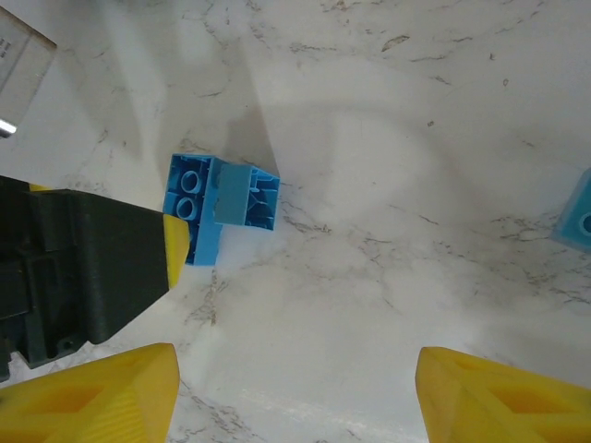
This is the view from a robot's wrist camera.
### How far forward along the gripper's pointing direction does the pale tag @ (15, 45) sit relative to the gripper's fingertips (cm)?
7 centimetres

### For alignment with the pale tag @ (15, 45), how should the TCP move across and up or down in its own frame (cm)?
left: 10 centimetres; up: 8 centimetres

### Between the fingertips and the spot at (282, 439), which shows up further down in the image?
the spot at (282, 439)

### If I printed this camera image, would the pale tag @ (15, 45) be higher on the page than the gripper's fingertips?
yes

